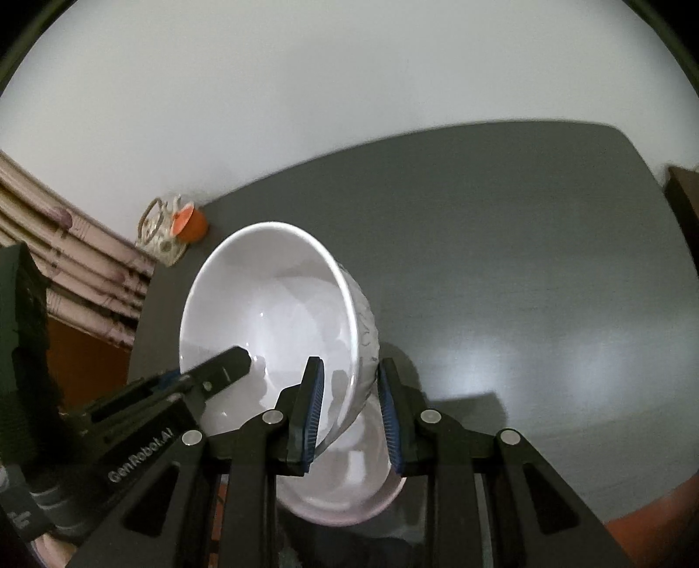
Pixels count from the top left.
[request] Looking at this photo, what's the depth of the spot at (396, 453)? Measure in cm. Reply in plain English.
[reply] The depth of the spot at (396, 453) is 6.9 cm.
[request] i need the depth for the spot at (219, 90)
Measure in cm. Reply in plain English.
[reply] From the viewpoint of this photo, the spot at (219, 90) is 33.8 cm away.
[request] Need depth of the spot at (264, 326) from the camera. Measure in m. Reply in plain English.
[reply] Looking through the camera, the spot at (264, 326) is about 0.182 m away.
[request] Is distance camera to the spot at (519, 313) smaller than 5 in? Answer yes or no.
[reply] No.
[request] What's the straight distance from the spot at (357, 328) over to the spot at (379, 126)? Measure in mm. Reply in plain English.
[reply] The spot at (357, 328) and the spot at (379, 126) are 441 mm apart.
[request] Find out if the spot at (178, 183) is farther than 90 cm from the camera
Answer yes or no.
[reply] No.
